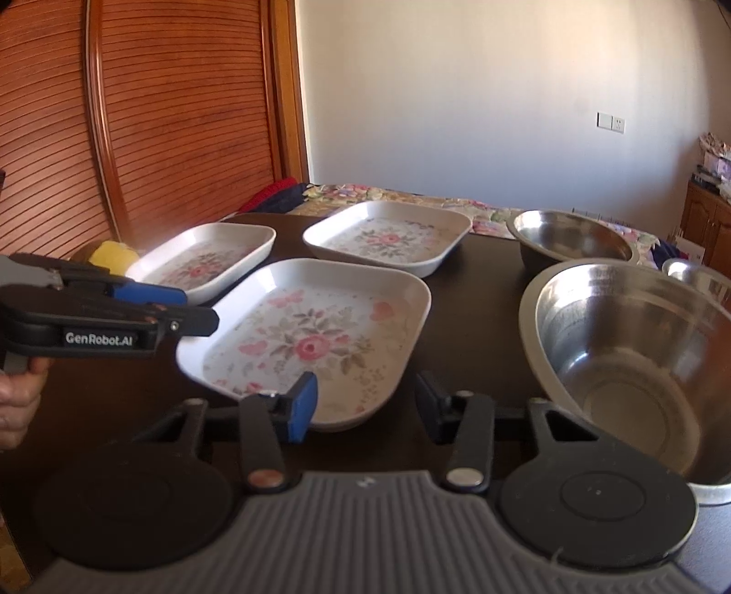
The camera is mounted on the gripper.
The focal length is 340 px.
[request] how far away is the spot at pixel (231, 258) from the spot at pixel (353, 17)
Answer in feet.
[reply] approximately 6.8 feet
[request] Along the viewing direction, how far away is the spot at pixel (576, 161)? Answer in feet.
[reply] approximately 5.0 feet
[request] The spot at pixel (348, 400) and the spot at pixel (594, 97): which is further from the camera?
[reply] the spot at pixel (594, 97)
